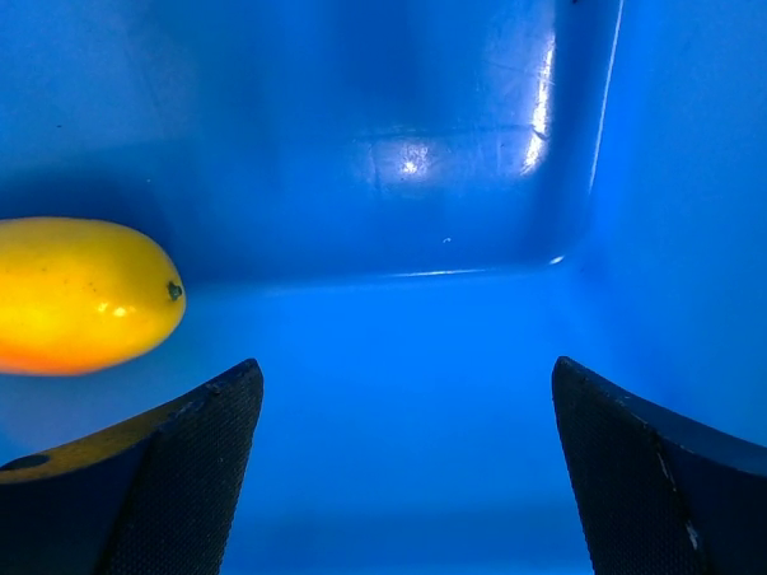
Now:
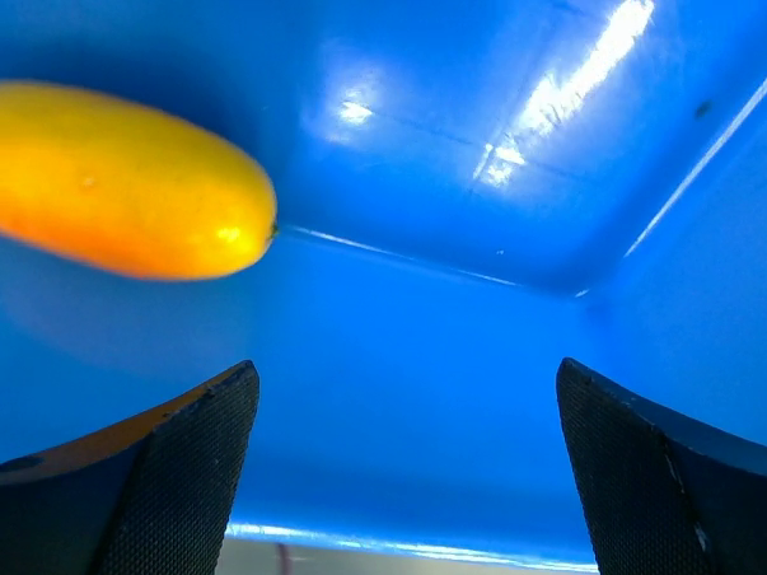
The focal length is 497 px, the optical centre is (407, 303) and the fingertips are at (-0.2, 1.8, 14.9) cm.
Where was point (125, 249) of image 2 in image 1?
[26, 351]
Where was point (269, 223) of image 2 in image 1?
[160, 284]
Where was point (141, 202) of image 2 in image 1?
[20, 300]
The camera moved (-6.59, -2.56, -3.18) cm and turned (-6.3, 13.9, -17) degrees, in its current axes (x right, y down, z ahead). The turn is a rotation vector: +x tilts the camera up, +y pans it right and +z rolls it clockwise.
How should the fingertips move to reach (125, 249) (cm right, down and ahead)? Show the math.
Same point in image 1: (26, 351)
Lens distortion: small
Corrected for the turn = (26, 351) rotated by (6.3, -13.9, 17) degrees = (-206, 136)
Disparity in x = -206 - 125 = -331 px
Pixels from centre = -206 - 407 = -613 px
Depth = (focal length * move right - pixels from centre * move ahead) / disparity = (497 * (-6.59) - (-613) * (-3.18)) / (-331) = (-3275.23 - 1949.34) / (-331) = -5224.57 / (-331) = 15.8 cm
Right of the camera = (x - centre x) * depth / focal length = (125 - 407) * 15.8 / 497 = -9.0 cm
Down from the camera = (y - centre y) * depth / focal length = (249 - 303) * 15.8 / 497 = -1.7 cm
From the fingertips = (right, down, depth) - fingertips = (-9.0, -1.7, 15.8) - (-0.2, 1.8, 14.9) = (-8.8, -3.5, 0.9) cm
If I closed now, would that point be between the fingertips? no
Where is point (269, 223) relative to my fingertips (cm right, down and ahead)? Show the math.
Same point in image 1: (160, 284)
Lens distortion: small
Corrected for the turn = (160, 284) rotated by (6.3, -13.9, 17) degrees = (9, 115)
Disparity in x = 9 - 269 = -260 px
Pixels from centre = 9 - 407 = -398 px
Depth = (focal length * move right - pixels from centre * move ahead) / disparity = (497 * (-6.59) - (-398) * (-3.18)) / (-260) = (-3275.23 - 1265.64) / (-260) = -4540.87 / (-260) = 17.5 cm
Right of the camera = (x - centre x) * depth / focal length = (269 - 407) * 17.5 / 497 = -4.9 cm
Down from the camera = (y - centre y) * depth / focal length = (223 - 303) * 17.5 / 497 = -2.8 cm
From the fingertips = (right, down, depth) - fingertips = (-4.9, -2.8, 17.5) - (-0.2, 1.8, 14.9) = (-4.7, -4.6, 2.6) cm
If I closed now, would that point be between the fingertips? no
